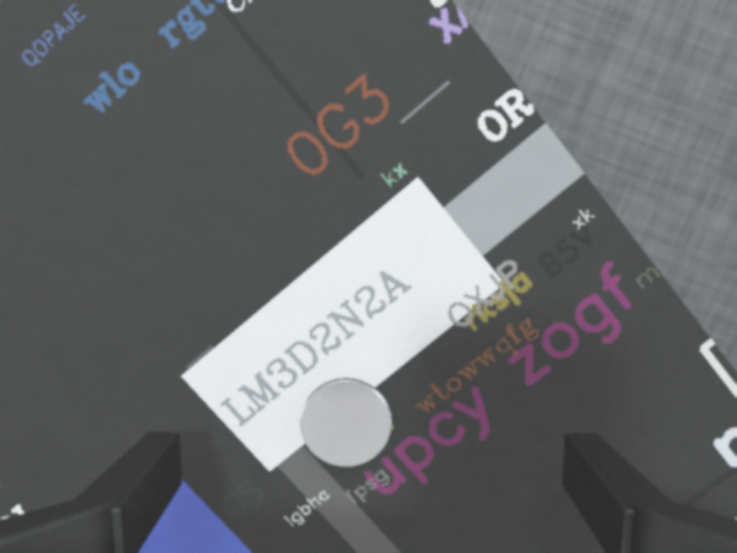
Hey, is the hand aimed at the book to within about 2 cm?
Nope
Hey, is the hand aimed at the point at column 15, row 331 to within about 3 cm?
Nope
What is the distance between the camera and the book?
The image puts the book at a depth of 11.2 cm.
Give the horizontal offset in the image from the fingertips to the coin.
To be in line with the coin, the fingertips should slide 0.5 cm to the left.
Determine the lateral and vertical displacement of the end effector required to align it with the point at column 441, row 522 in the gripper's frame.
Lining up the fingers on the point at column 441, row 522 means moving them 1.4 cm to the right and 2.0 cm down.
